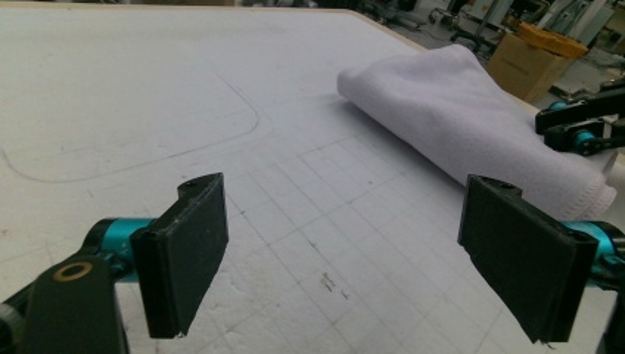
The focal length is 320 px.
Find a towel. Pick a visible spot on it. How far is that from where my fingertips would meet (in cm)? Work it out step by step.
Where the fingertips would meet: at (342, 194), depth ≈ 11.2 cm
Towel: at (473, 124), depth ≈ 21.5 cm
Forward = object depth − fingertip depth = 21.5 − 11.2 = 10.3 cm
Right of the fingertips ≈ 9.9 cm
Down from the fingertips ≈ -4.1 cm
Straight-line distance = √(forward² + right² + down²) = √(10.3² + 9.9² + (-4.1)²) = 14.9 cm
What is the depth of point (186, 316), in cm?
6.8
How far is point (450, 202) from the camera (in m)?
0.216
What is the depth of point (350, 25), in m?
0.494
